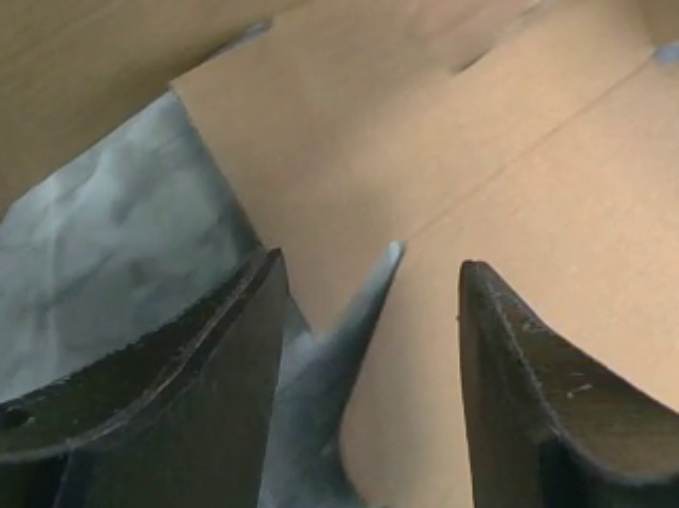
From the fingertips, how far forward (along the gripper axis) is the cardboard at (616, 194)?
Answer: Something like 2.4 inches.
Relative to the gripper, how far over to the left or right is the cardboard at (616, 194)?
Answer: Looks like 2.5 inches right.
